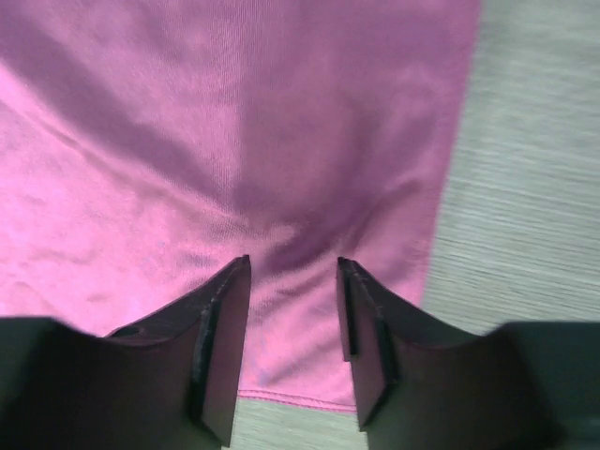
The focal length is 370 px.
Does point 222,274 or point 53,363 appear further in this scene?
point 222,274

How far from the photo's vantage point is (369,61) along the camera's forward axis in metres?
0.13

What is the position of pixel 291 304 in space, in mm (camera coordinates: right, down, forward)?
(-5, 38, 174)

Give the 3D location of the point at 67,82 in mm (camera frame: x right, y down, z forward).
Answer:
(-93, -56, 143)

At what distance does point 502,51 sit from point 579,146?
0.04 meters

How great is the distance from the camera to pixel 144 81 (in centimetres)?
13.9

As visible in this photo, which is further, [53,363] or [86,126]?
[86,126]

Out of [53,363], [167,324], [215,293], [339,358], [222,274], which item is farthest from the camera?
[339,358]

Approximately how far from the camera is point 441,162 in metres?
0.14

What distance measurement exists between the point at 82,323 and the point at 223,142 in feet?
0.44

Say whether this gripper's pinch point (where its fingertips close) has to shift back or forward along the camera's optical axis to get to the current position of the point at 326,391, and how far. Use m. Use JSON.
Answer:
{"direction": "forward", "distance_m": 0.045}

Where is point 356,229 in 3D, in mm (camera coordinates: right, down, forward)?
(23, 2, 153)

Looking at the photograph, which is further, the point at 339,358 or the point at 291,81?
the point at 339,358

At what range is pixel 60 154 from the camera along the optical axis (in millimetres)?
157

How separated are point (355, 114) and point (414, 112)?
21 millimetres

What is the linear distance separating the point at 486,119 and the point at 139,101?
13.0cm

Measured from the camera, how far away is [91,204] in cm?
16.5

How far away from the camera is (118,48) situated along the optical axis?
0.14 metres

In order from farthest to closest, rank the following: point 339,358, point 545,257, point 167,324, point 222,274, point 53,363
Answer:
point 339,358 → point 545,257 → point 222,274 → point 167,324 → point 53,363

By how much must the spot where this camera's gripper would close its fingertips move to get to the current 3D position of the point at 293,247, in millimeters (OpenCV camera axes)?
(-1, -8, 11)

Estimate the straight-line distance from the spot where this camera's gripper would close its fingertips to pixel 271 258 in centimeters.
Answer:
1.9

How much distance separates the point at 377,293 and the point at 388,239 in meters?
0.05

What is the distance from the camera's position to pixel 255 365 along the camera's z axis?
19.3cm

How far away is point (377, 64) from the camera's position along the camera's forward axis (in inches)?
4.97

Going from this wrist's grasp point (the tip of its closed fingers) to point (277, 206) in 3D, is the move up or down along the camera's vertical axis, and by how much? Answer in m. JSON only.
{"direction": "up", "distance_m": 0.025}

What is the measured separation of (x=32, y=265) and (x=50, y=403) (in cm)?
18.4

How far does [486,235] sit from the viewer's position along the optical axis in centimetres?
14.7
